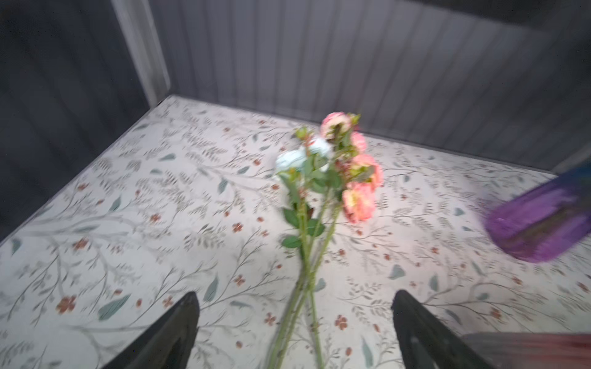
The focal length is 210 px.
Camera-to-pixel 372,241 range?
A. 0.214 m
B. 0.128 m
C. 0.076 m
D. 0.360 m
D.
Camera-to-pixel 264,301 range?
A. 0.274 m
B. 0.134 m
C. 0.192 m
A.
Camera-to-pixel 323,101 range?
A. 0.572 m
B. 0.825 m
A.
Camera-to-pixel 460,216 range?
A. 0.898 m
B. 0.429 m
B.
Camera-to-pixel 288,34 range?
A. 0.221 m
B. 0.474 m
B.
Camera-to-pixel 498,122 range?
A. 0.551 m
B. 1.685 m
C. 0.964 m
A.
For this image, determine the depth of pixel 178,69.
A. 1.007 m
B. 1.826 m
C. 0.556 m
C.
